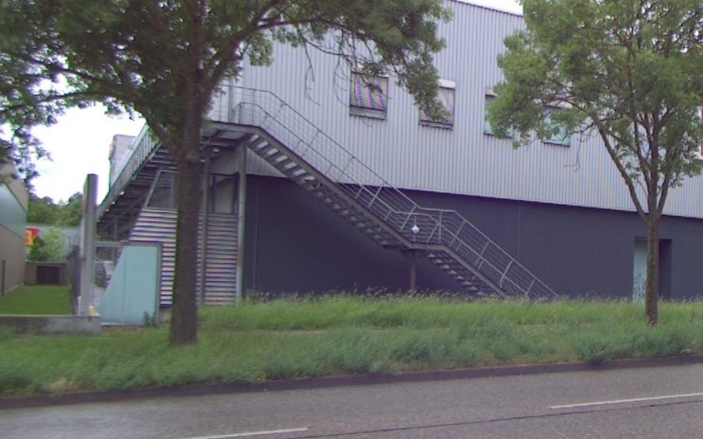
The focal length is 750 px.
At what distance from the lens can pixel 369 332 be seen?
1270cm

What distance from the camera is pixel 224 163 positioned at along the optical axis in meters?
26.9

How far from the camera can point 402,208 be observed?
27003 millimetres

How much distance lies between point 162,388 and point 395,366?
3282 millimetres

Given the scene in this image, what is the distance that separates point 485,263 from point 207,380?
19.0 meters

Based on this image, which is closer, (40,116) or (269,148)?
(40,116)

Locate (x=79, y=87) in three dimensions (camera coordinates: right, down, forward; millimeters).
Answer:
(-5312, -2507, 16404)

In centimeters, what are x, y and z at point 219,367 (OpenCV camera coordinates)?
(-180, 200, 1095)

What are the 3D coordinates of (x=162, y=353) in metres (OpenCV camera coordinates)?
(-2.68, 1.87, 11.45)

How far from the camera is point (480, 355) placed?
40.0ft

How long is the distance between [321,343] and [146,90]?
4.74 metres

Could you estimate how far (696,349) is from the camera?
44.0ft

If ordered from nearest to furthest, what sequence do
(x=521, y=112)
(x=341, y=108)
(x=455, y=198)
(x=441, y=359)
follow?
1. (x=441, y=359)
2. (x=521, y=112)
3. (x=341, y=108)
4. (x=455, y=198)

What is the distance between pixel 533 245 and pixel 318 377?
63.8 feet

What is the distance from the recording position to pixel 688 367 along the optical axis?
11608 mm

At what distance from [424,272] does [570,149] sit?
313 inches

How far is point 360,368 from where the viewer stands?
11499 mm

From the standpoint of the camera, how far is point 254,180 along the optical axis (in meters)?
25.5

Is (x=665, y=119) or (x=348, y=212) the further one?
(x=348, y=212)

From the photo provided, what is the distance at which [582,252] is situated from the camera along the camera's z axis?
29.8 meters

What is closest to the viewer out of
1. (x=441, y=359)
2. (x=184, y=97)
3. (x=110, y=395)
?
(x=110, y=395)

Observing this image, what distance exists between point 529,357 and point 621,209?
20.1 metres

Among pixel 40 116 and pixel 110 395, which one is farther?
pixel 40 116
